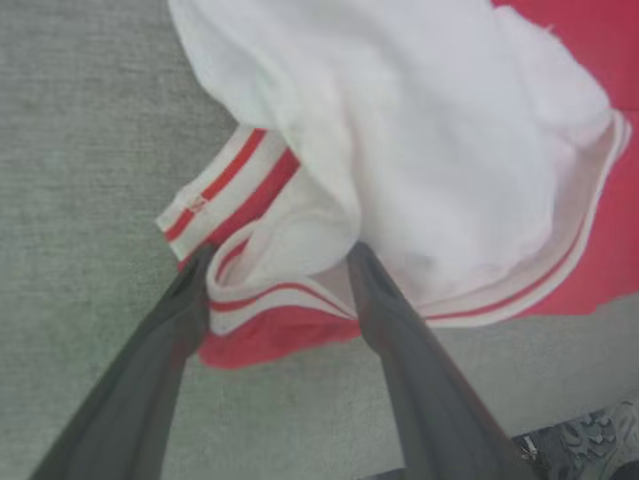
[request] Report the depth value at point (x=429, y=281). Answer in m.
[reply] 0.12 meters.
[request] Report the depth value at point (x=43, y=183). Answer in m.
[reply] 0.09 meters.
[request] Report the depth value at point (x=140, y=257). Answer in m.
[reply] 0.10 meters.
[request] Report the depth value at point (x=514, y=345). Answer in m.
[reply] 0.16 meters.
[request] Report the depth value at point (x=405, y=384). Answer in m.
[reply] 0.07 meters.
